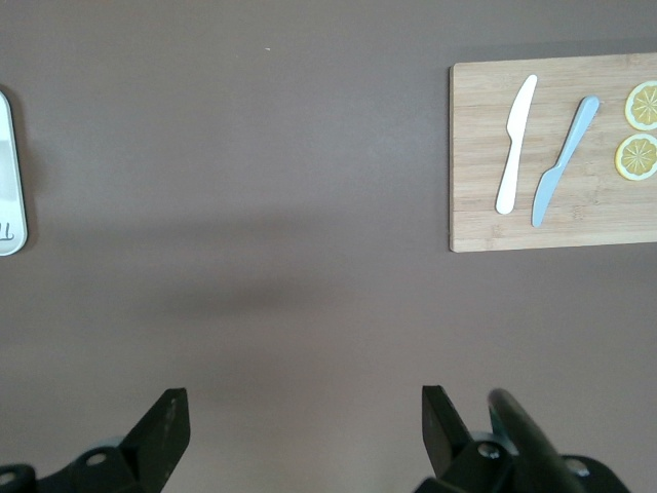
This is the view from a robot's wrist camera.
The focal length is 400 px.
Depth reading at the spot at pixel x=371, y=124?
0.508 m

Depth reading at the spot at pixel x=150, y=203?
0.524 m

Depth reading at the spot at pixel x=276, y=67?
0.494 m

